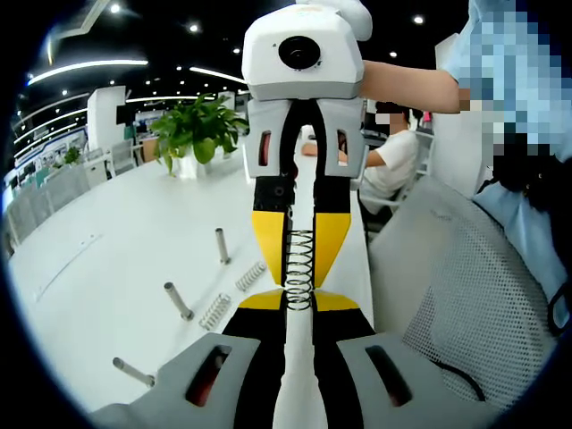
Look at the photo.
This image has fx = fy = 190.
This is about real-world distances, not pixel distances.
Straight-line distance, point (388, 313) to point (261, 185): 22.4cm.
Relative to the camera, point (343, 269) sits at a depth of 26.8cm.
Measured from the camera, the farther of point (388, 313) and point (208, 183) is point (208, 183).
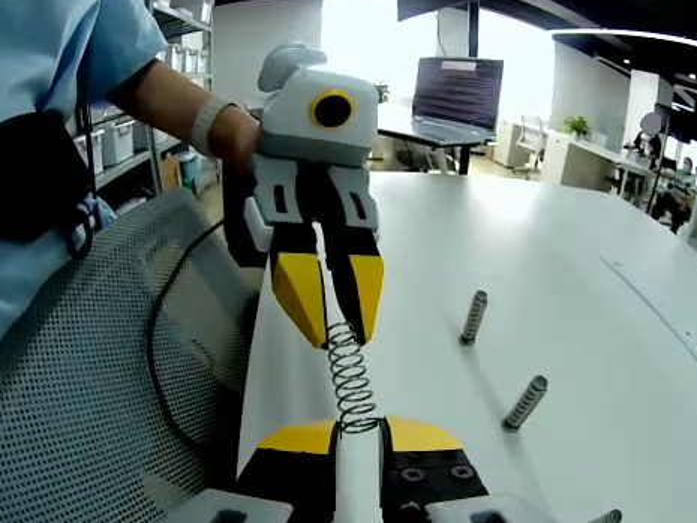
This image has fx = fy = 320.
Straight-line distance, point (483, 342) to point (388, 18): 479.4cm.
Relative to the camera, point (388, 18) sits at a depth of 351.2cm.
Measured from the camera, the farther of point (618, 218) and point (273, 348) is point (618, 218).
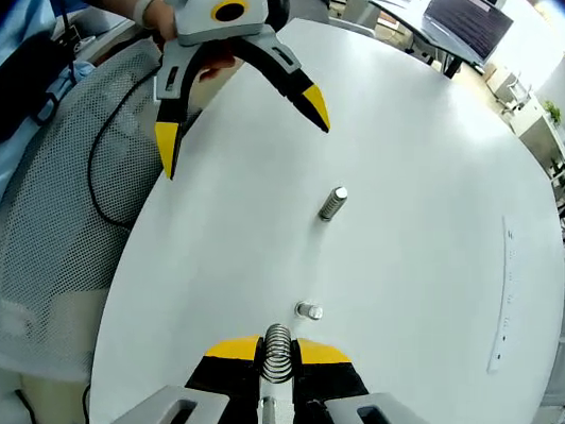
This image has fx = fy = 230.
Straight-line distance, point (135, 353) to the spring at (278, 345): 20.1cm.
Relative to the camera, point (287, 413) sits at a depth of 16.6cm.
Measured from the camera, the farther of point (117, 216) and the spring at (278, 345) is point (117, 216).
